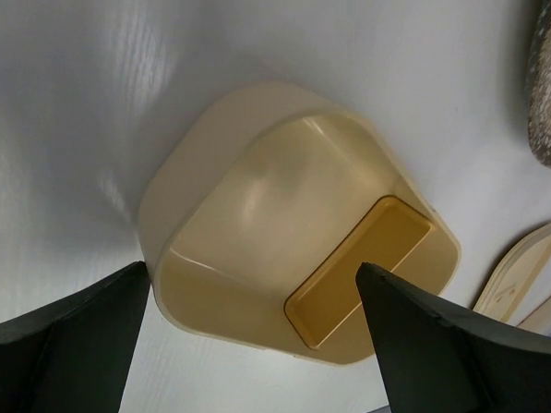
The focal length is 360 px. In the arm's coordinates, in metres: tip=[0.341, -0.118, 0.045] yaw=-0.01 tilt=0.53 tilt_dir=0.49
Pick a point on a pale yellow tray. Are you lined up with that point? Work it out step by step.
Pale yellow tray: pixel (278, 171)
Spot straight below the gripper: (224, 229)
Error right in the picture ≈ 0.028 m
Error up in the picture ≈ 0.025 m
Picture right, in the arm's axes = (cos(yaw), sin(yaw)) = (cos(-0.01), sin(-0.01)) = (1.000, -0.010)
Picture up, in the arm's axes = (-sin(yaw), cos(yaw)) = (0.010, 1.000)
Move = error right · picture right + error up · picture up = 0.028 · (1.000, -0.010) + 0.025 · (0.010, 1.000) = (0.028, 0.025) m
Goal = tip + move = (0.341, -0.118) + (0.028, 0.025) = (0.369, -0.093) m
Distance to move = √(0.028² + 0.025²) = 0.038 m
Lined up (within 0.02 m)? 0.038 ≥ 0.02, so no
